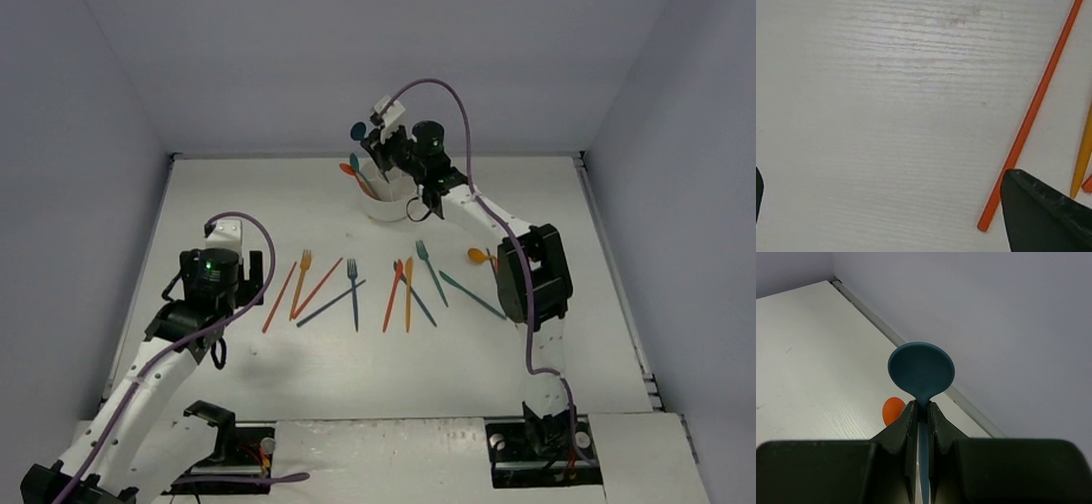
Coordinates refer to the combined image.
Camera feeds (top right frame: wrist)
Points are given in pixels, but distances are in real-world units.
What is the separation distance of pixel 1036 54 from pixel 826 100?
145 millimetres

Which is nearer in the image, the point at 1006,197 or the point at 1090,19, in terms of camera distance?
the point at 1006,197

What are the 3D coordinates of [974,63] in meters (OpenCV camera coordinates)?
(0.033, -0.042, 0.303)

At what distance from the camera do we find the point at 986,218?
29.2cm

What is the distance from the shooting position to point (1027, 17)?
0.302 metres

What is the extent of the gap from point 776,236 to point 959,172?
0.445 ft

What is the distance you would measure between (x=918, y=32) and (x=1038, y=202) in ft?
0.702

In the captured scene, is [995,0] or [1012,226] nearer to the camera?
[1012,226]

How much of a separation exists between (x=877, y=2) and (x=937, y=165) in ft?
0.397

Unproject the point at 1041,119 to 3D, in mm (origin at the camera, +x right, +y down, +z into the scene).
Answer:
(75, -4, 295)

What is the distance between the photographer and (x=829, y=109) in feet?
1.020

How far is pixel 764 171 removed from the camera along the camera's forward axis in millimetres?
312

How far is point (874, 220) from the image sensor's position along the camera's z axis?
0.989 ft

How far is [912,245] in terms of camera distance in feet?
0.976

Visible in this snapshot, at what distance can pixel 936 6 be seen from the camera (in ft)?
1.013

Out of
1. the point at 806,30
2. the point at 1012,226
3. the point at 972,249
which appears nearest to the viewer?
the point at 1012,226

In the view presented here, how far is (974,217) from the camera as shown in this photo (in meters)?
0.295

